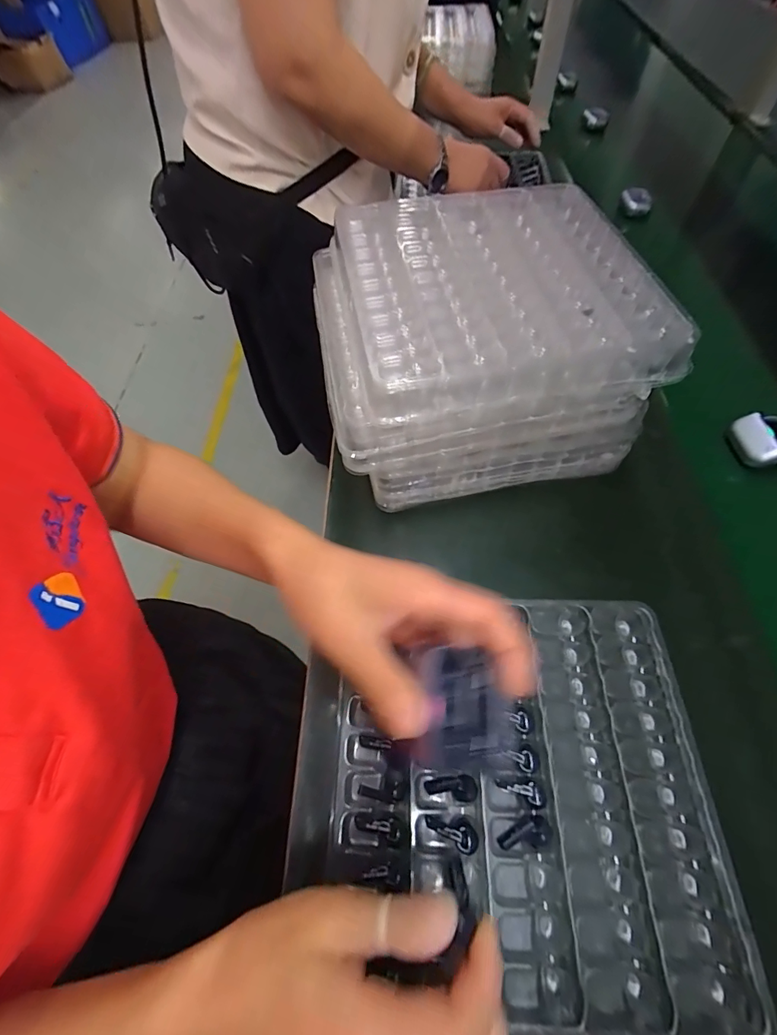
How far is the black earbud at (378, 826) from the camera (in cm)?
28.9
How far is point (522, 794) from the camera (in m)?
0.288
